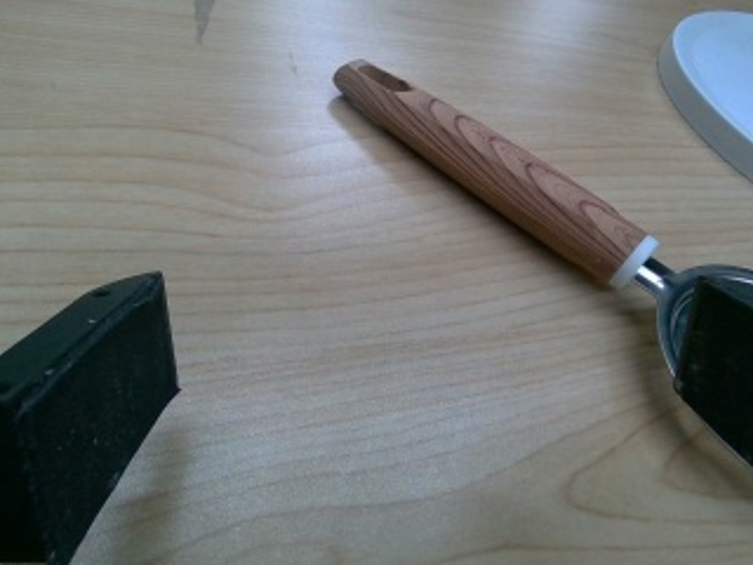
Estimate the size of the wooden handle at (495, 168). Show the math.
Actual size: about 11.9 cm
Edges: (346, 66), (639, 267)
Size in pixels = sqrt((639 - 346)^2 + (267 - 66)^2) = 355 px
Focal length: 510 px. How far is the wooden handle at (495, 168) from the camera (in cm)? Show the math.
Depth = focal length * actual size / size in pixels = 510 * 11.9 / 355 = 17.1 cm
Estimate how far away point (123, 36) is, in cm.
18.9
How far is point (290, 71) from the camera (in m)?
0.195
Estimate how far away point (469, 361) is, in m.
0.131
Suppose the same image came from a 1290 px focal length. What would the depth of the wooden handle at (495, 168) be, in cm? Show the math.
Depth = focal length * actual size / size in pixels = 1290 * 11.9 / 355 = 43.2 cm
